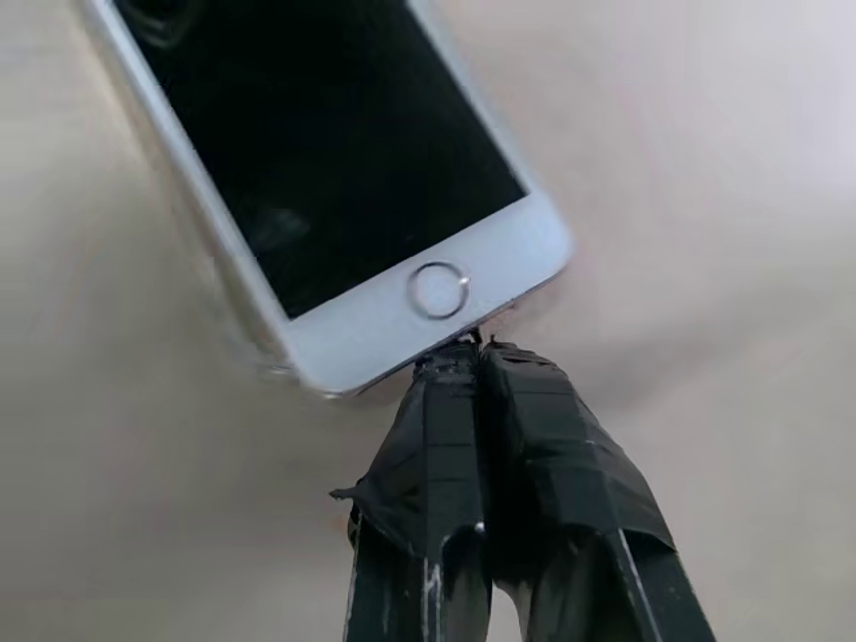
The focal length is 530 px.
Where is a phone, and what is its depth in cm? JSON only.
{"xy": [372, 217], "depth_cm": 9.5}
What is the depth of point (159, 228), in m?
0.10
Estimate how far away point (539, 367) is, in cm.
8.7
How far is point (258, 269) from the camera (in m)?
0.09
